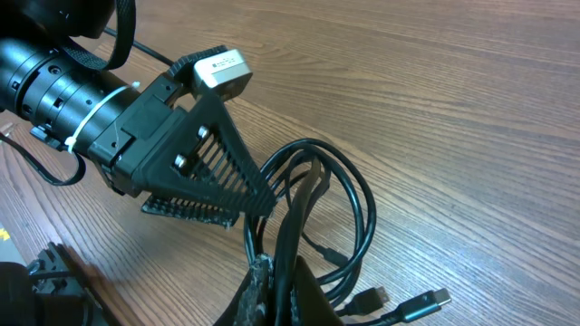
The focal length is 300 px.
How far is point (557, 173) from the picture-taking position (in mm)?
316

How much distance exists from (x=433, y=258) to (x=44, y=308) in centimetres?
43.5

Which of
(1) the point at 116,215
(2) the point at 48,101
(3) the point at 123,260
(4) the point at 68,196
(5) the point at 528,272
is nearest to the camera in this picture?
(2) the point at 48,101

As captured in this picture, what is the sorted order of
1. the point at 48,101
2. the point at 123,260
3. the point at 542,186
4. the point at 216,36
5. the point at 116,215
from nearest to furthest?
the point at 48,101 → the point at 542,186 → the point at 123,260 → the point at 116,215 → the point at 216,36

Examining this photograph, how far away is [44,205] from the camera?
537mm

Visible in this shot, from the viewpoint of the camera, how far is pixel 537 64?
1.246ft

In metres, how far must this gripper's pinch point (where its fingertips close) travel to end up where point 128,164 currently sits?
0.099

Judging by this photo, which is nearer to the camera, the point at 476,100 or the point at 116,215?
the point at 476,100

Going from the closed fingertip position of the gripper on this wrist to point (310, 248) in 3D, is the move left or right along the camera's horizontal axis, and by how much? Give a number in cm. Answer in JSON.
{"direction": "right", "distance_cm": 2.8}

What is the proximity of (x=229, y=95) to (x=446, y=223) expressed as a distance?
0.269 meters

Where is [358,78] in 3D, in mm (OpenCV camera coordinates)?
(110, -130, 457)

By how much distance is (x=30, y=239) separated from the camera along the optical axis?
506mm

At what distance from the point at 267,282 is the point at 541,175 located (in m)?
0.376

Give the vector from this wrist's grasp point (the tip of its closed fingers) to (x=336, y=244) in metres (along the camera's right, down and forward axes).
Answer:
(0.059, 0.064, 0.256)

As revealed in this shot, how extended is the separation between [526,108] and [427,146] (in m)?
0.126

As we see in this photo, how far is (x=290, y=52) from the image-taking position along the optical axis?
53.1 centimetres

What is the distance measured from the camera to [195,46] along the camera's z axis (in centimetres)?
62.7

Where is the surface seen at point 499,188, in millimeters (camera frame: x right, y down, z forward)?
(237, 31, 326)

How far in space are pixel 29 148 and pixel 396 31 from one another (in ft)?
2.569

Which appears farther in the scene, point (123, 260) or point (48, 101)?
point (123, 260)

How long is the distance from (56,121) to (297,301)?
0.183m

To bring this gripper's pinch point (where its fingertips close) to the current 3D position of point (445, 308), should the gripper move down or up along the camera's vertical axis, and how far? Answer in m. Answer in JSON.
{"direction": "down", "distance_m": 0.112}

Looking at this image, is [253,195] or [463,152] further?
[463,152]

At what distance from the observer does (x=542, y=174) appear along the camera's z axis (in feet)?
1.050

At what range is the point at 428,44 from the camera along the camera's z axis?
0.447 meters

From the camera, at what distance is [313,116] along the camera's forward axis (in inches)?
17.63

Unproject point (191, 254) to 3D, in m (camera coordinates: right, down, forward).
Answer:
(-0.131, 0.127, 0.401)
